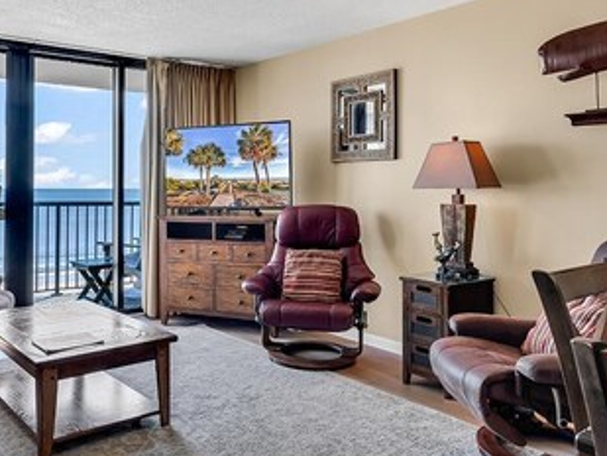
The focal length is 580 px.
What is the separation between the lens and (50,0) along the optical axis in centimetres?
345

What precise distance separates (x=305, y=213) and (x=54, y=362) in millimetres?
2367

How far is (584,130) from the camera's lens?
3350mm

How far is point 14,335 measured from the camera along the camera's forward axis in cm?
274

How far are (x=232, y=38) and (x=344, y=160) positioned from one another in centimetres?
134

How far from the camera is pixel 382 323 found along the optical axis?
4524 millimetres

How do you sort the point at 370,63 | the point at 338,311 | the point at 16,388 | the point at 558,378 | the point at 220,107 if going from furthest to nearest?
the point at 220,107 > the point at 370,63 > the point at 338,311 > the point at 16,388 > the point at 558,378

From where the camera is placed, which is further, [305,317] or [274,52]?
[274,52]

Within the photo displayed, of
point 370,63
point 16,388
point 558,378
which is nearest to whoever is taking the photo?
point 558,378

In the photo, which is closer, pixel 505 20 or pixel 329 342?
pixel 505 20

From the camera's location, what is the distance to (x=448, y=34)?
395cm

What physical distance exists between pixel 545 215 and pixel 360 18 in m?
1.82

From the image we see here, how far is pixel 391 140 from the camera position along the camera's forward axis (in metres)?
4.34

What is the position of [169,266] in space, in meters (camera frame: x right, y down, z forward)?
(-1.16, 0.32, 4.93)

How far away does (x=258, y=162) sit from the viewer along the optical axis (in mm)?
4770

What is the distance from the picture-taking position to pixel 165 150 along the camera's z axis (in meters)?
5.07

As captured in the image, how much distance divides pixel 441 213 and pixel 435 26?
1312 millimetres

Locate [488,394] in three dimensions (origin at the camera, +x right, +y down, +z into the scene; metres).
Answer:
(0.71, 0.65, 2.46)

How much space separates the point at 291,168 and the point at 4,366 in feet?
8.59

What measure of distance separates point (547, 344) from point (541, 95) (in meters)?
1.56

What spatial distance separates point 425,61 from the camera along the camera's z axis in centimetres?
411

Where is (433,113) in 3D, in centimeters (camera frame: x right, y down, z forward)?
(88, -81, 409)

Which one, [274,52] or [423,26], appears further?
[274,52]
